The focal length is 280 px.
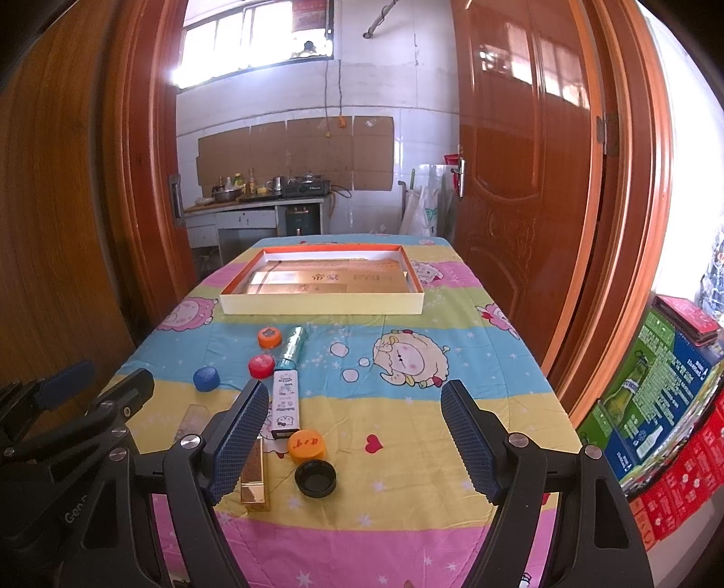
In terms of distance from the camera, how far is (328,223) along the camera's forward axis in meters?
2.13

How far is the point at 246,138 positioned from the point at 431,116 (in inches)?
62.59

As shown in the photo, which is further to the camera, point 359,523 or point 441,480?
point 441,480

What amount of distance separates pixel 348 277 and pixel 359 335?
0.529 feet

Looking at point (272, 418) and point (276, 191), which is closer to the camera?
point (272, 418)

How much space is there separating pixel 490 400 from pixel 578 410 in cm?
50.1

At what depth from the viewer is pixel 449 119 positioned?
1854 mm

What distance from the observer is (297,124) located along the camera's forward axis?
1918 millimetres

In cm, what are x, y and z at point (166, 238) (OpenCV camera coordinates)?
(-33.2, -12.4, 39.3)

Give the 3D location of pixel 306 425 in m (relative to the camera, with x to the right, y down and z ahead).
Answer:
(-0.045, 0.102, 0.228)

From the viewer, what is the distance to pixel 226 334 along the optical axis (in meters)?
0.35

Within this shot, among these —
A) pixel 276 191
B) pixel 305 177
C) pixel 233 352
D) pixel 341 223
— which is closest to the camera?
pixel 233 352

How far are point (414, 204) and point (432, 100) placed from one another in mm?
1108

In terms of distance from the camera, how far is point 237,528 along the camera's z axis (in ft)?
0.45

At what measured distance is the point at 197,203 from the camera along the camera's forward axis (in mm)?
1894

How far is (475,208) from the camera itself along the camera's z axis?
99.5 centimetres

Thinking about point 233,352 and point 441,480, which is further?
point 233,352

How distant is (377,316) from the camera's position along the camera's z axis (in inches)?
15.37

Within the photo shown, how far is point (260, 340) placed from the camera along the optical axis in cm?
32.6

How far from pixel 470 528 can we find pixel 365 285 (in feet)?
1.26

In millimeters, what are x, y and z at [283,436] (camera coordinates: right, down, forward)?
(-63, 108, 215)

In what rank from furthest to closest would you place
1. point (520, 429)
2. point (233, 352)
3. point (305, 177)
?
1. point (305, 177)
2. point (233, 352)
3. point (520, 429)

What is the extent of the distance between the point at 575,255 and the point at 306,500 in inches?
25.42
